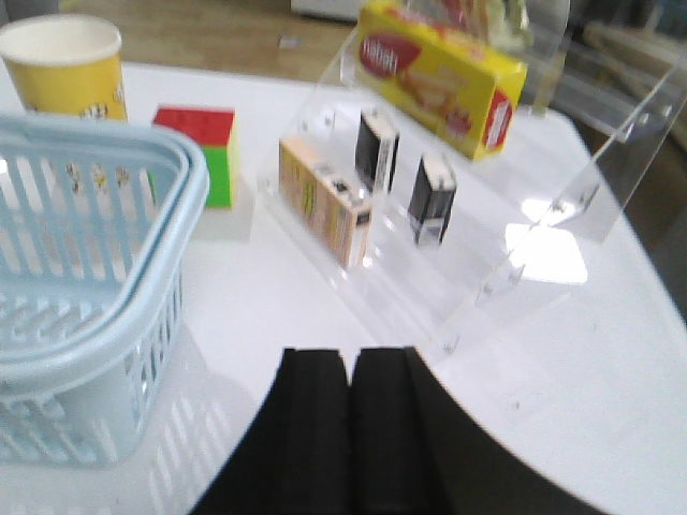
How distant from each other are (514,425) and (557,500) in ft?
1.40

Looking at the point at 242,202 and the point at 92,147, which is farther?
the point at 242,202

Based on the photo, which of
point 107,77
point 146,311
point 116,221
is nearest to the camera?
point 146,311

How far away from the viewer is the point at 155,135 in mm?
399

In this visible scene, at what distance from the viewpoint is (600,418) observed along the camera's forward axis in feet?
1.54

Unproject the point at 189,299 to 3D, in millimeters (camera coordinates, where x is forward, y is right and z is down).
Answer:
(523, -149, 54)

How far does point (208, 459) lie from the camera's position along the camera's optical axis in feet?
1.34

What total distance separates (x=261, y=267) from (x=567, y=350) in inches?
12.61

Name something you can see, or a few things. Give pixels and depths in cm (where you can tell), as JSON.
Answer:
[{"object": "beige box", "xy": [323, 197], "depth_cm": 54.9}, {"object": "nabati box", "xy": [440, 75], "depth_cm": 47.5}, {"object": "red-green cube", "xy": [205, 150]}, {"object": "yellow cup", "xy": [70, 70], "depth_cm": 50.6}]

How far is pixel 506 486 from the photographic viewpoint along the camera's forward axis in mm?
70

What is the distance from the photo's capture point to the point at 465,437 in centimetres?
8.1

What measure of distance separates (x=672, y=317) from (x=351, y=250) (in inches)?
13.96

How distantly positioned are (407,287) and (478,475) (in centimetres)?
49.6

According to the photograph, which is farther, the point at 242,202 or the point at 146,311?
the point at 242,202

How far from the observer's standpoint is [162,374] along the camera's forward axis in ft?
1.44

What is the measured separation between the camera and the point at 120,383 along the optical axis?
1.049 feet

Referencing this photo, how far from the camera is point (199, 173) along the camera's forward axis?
36.9 cm

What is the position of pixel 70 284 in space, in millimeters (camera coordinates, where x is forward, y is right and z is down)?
(495, -251, 37)
